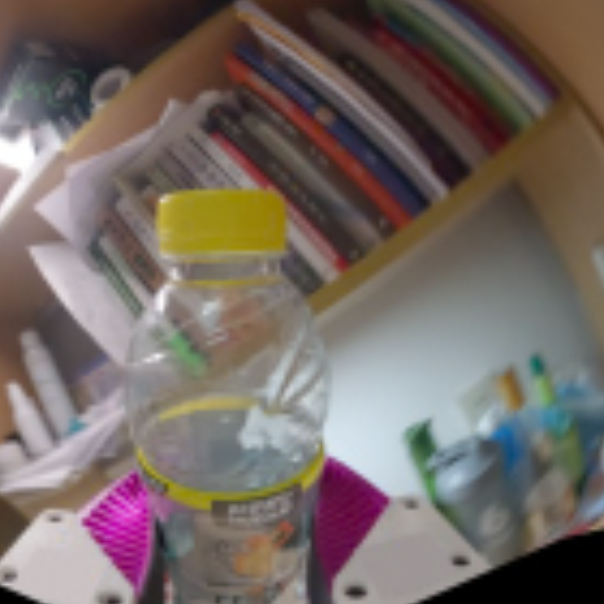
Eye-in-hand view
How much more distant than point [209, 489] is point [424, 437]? approx. 42.0 centimetres
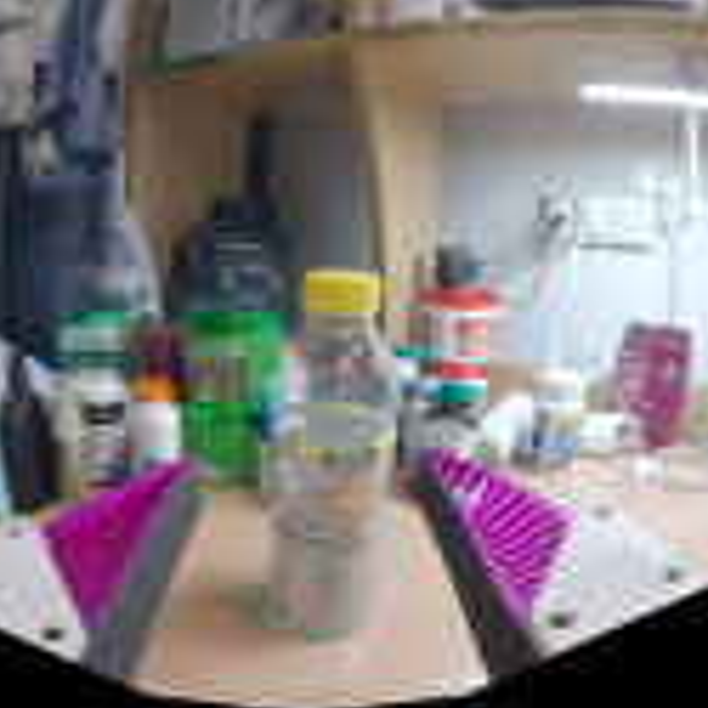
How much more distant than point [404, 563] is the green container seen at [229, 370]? approx. 6.3 centimetres
